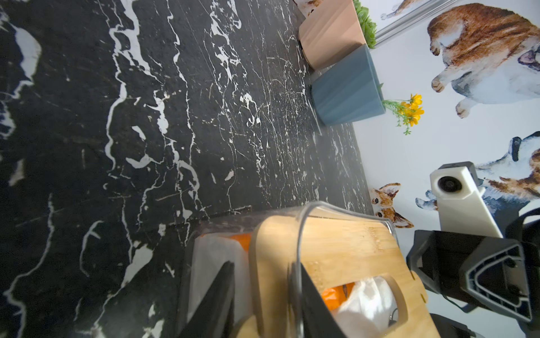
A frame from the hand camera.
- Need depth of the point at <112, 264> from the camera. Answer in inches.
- I'd estimate 4.3 in.
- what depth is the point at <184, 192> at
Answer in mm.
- Estimated at 153 mm.
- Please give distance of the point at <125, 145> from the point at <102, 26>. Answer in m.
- Around 0.082 m, point to point.
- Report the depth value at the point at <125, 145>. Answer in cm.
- Approximately 12.9 cm.
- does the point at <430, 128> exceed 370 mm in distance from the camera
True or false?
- true
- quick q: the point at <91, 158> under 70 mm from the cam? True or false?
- false
